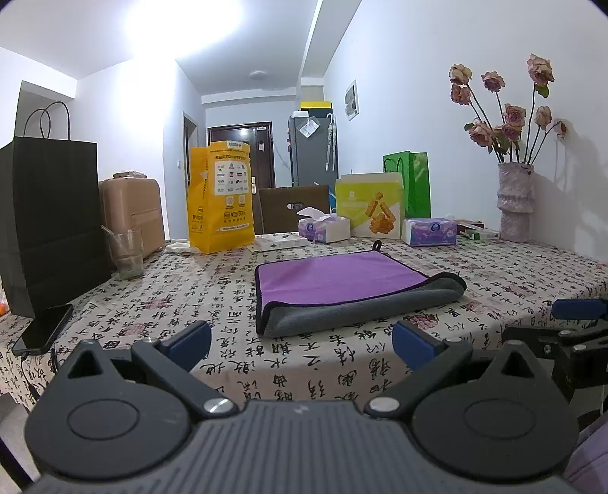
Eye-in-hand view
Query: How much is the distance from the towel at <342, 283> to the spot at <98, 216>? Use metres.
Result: 0.549 m
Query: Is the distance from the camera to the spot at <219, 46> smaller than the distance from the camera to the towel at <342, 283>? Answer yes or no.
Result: No
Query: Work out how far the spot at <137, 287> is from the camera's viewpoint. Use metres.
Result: 0.500 m
